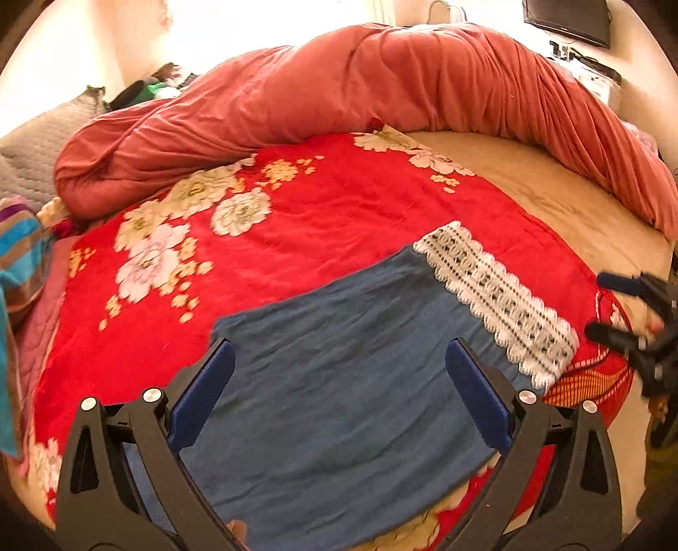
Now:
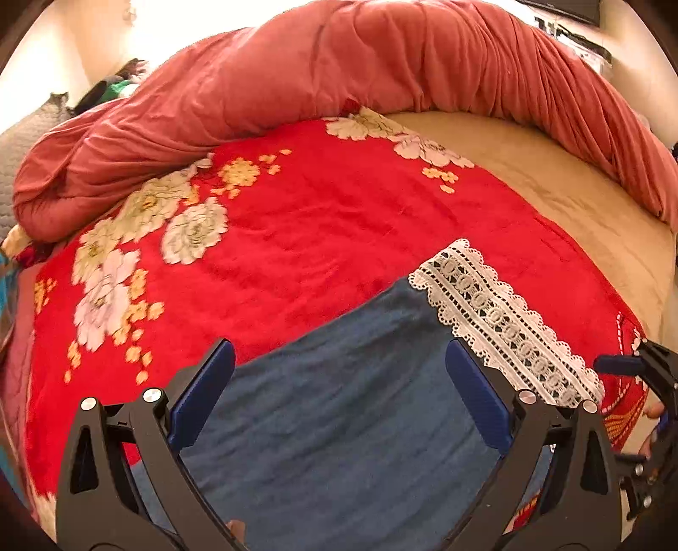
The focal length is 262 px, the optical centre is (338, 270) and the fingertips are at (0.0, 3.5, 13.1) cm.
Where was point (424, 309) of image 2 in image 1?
[424, 267]
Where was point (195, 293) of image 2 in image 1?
[242, 255]
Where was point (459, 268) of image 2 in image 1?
[451, 239]
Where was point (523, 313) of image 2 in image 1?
[503, 274]
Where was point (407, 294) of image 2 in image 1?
[411, 256]
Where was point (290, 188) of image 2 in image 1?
[323, 185]
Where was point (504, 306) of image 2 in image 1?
[486, 268]
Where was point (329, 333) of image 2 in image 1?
[352, 280]
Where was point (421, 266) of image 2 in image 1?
[423, 238]
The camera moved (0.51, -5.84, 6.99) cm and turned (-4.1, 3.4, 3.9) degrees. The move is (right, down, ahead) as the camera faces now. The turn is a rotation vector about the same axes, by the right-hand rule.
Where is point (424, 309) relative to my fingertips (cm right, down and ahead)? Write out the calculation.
In image 1: (424, 267)
Lens distortion: small
Corrected for the turn = (424, 267) rotated by (4.1, -3.4, -3.9) degrees = (406, 243)
Parallax in y = 243 − 309 = -66 px
Pixels from centre = 243 − 270 = -27 px
Depth = (focal length × move down − pixels from centre × move ahead) / parallax = (262 × (-5.84) − (-27) × 6.99) / (-66) = (-1530.08 − (-188.73)) / (-66) = -1341.35 / (-66) = 20.3 cm
Right of the camera ≈ 7.0 cm
Down from the camera ≈ 3.2 cm
Offset = (right, down, depth) − fingertips = (7.0, 3.2, 20.3) − (0.0, 3.5, 13.1) = (7.0, -0.3, 7.2) cm
Is that point where the fingertips would close? no
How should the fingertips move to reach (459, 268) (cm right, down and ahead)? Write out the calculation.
In image 1: (451, 239)
Lens distortion: too large to triangulate
Depth ≈ 20.1 cm
Right of the camera ≈ 10.1 cm
Down from the camera ≈ -0.2 cm
Offset = (right, down, depth) − fingertips = (10.1, -0.2, 20.1) − (0.0, 3.5, 13.1) = (10.1, -3.7, 7.0) cm
Is that point where the fingertips would close? no
